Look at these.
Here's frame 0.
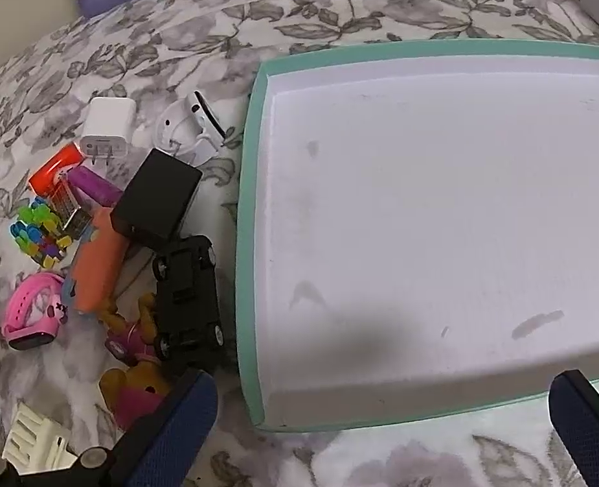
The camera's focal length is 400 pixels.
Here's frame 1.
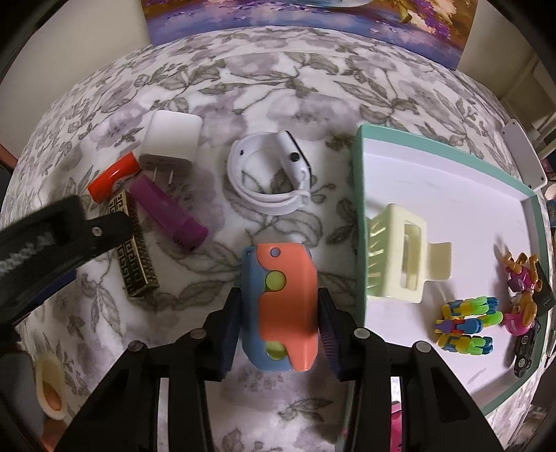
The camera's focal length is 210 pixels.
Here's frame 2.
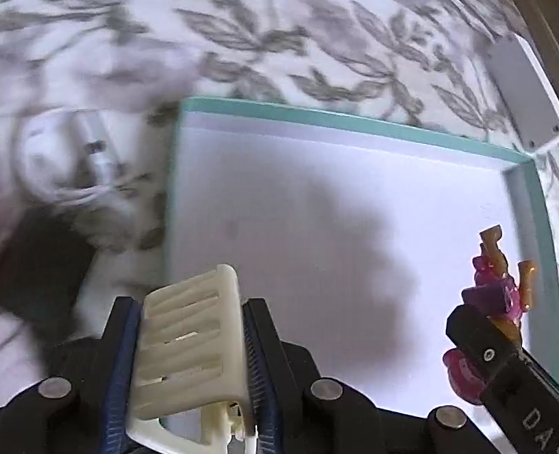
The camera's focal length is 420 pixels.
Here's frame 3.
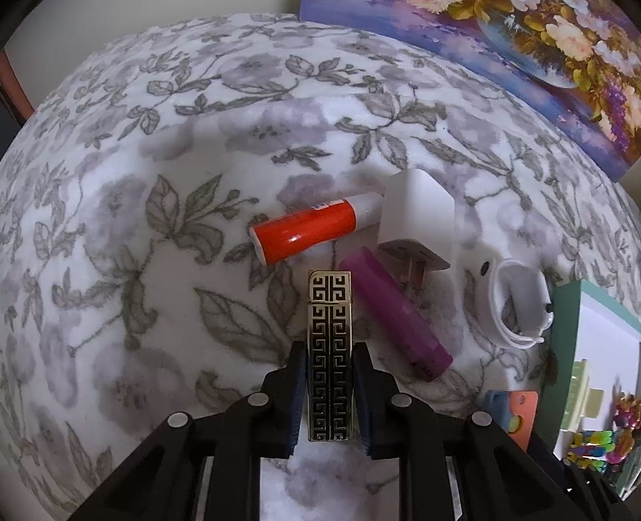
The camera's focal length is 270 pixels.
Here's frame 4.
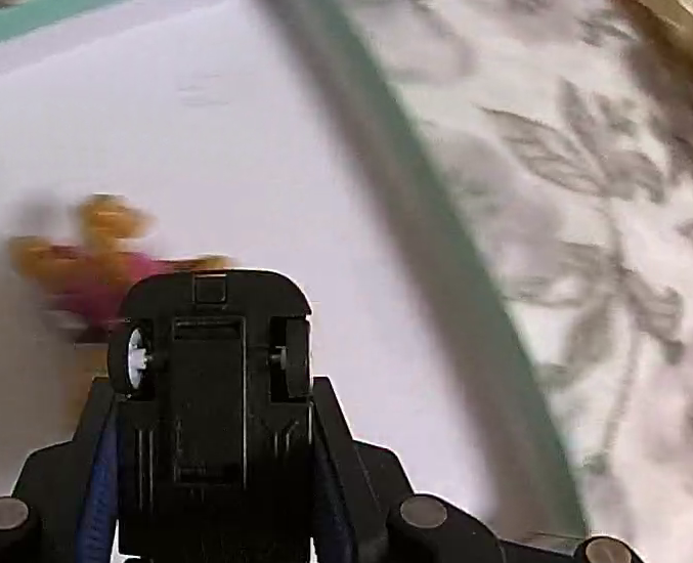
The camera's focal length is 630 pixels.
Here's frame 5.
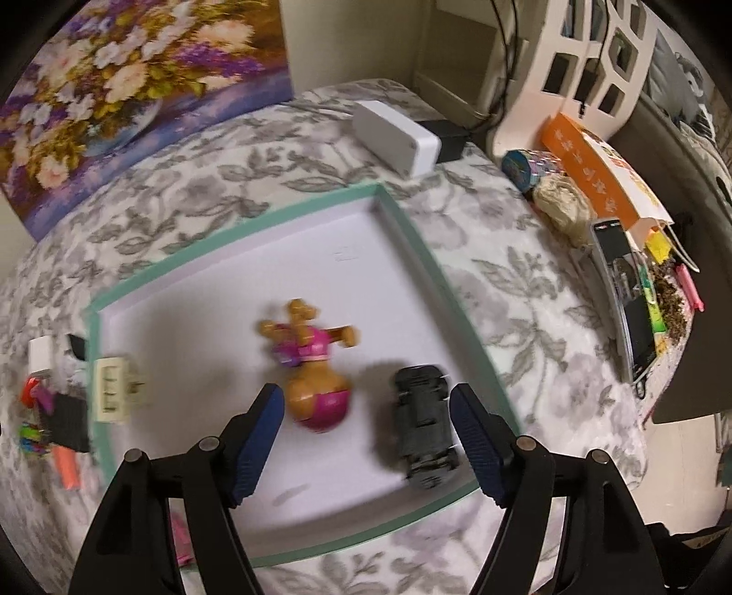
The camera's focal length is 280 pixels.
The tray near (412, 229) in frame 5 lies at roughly twenty centimetres from the camera.
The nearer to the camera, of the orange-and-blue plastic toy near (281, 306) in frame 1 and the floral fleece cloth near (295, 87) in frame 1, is the orange-and-blue plastic toy.
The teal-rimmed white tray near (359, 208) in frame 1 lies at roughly eleven centimetres from the camera.
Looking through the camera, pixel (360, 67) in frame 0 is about twenty-six centimetres away.
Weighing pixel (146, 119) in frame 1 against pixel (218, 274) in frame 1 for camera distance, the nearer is pixel (218, 274) in frame 1.
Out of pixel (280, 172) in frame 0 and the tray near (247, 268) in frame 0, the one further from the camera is pixel (280, 172) in frame 0.
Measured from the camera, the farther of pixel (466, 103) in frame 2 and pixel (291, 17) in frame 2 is pixel (466, 103) in frame 2.
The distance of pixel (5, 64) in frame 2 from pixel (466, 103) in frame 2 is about thirty-six centimetres.
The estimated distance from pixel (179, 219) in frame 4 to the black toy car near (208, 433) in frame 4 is eleven centimetres.
